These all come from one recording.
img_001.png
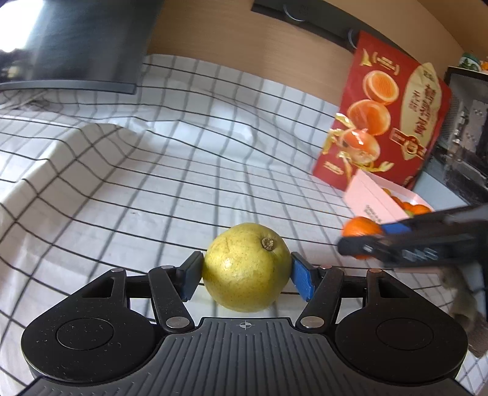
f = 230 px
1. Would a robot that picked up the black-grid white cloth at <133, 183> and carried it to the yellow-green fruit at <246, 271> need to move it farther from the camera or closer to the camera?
closer
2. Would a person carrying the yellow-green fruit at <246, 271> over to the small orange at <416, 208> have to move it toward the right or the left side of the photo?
right
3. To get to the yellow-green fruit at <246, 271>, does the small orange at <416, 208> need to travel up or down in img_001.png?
down
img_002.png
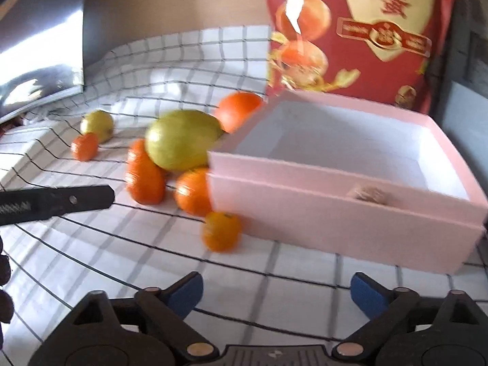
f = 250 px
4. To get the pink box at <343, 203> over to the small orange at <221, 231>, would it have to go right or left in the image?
left
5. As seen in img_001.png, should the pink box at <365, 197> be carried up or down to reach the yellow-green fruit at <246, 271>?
down
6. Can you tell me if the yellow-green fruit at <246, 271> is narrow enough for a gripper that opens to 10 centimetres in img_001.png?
yes
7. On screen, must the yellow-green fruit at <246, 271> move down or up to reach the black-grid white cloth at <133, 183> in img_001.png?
up
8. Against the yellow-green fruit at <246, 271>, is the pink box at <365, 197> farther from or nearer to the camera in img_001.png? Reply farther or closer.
farther
